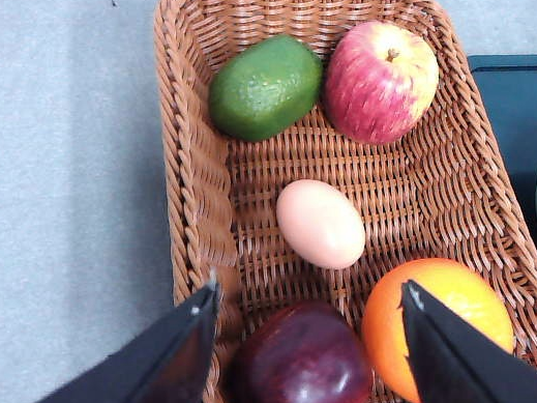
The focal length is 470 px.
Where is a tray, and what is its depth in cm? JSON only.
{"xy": [535, 95], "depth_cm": 40.3}
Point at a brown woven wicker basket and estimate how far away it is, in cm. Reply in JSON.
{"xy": [431, 193], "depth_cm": 32.0}
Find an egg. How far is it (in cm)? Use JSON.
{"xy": [319, 222], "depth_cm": 26.5}
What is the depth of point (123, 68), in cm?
33.3
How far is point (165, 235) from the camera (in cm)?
29.2
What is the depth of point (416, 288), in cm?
12.1
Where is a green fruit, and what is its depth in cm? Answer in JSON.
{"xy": [266, 87], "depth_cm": 27.5}
